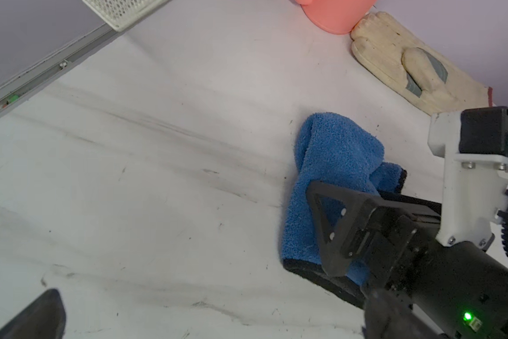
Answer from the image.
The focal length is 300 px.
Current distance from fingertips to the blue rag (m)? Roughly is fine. 0.24
